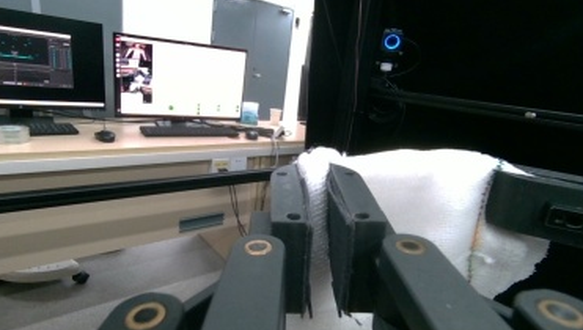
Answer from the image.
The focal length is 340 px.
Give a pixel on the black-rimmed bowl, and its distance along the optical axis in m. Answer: Not visible
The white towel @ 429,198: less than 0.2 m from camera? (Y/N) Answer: Y
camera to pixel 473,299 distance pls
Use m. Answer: 0.05 m
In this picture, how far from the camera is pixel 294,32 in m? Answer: 4.99 m
